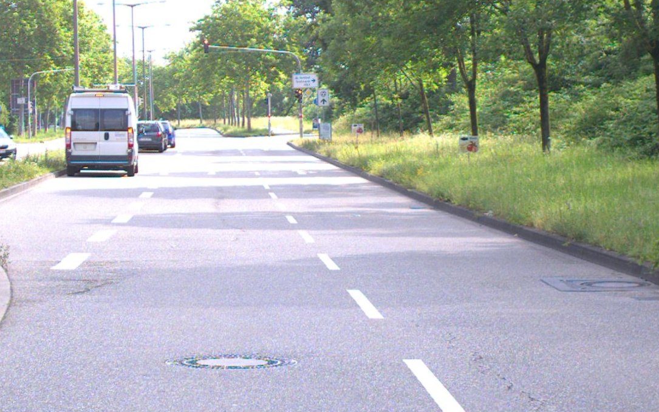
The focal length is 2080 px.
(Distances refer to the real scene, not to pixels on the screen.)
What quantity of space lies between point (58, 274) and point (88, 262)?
200 cm

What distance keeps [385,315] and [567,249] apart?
10.0m

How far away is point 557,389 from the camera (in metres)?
12.6

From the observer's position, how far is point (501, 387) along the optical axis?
12631mm

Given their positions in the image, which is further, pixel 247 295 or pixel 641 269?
pixel 641 269

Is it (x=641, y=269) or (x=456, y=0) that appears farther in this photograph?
(x=456, y=0)

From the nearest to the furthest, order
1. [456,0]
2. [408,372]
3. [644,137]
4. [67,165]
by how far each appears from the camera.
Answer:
[408,372] → [644,137] → [456,0] → [67,165]

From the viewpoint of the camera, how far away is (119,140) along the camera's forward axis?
61.8 meters

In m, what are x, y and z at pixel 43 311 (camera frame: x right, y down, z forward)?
(-2.39, 0.88, 17.33)

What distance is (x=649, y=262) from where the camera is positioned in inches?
866

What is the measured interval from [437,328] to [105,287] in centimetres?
503

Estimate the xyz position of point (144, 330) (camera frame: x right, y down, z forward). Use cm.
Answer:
(-140, 94, 1579)

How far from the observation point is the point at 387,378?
513 inches

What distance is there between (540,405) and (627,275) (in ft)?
34.6

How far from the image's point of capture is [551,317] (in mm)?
17245

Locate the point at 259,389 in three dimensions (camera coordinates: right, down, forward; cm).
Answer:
(-42, 108, 1233)

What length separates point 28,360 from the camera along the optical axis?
13.7 meters

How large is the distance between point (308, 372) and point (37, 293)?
6596 millimetres

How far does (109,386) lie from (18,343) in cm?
261

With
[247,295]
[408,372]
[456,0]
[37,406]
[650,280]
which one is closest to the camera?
[37,406]

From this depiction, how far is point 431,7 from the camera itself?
194 ft

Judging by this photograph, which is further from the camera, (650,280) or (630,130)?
(630,130)

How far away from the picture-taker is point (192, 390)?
1226 centimetres
